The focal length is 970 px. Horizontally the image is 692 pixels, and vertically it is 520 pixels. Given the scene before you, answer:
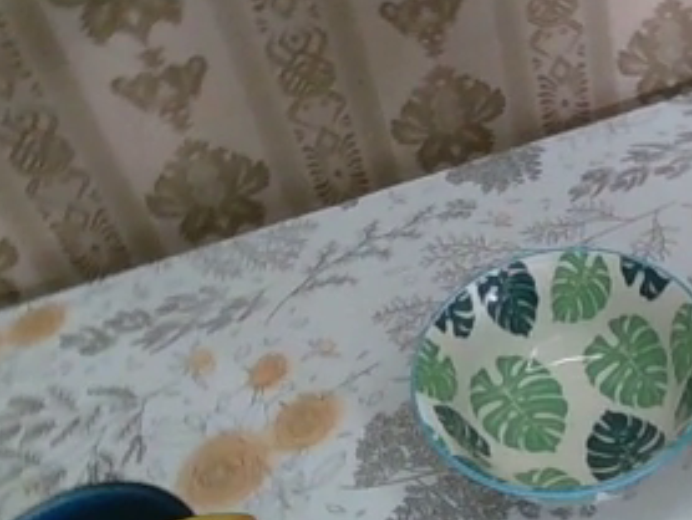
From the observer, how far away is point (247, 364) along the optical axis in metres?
0.498

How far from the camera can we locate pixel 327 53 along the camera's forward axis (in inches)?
20.62

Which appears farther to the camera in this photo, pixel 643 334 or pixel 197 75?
pixel 197 75

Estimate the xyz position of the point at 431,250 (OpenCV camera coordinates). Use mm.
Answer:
(47, -6, 523)

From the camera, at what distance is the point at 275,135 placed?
55.1cm

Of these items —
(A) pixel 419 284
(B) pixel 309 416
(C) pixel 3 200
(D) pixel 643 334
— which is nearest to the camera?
(D) pixel 643 334

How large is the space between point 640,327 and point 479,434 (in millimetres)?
83

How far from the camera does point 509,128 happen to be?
0.575 metres

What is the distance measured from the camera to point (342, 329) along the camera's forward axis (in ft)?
1.632

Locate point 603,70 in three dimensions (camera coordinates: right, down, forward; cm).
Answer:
(15.4, -11.3, 56.1)

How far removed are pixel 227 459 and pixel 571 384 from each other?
0.158 m

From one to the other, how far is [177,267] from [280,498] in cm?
17.3

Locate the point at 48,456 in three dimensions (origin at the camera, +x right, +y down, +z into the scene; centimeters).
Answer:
(-13.5, 9.1, 49.0)

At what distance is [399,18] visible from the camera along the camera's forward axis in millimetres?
517

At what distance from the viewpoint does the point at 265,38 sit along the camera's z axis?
512mm

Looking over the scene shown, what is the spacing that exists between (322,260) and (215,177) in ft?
0.261

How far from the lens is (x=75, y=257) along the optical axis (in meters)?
0.581

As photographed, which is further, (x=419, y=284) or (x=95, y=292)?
(x=95, y=292)

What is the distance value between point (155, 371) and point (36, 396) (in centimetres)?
6.1

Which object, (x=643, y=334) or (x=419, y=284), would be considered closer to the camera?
(x=643, y=334)

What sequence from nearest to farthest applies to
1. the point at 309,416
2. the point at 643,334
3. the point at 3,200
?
1. the point at 643,334
2. the point at 309,416
3. the point at 3,200

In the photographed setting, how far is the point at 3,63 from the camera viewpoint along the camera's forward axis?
1.637 ft

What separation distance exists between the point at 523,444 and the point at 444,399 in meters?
0.042
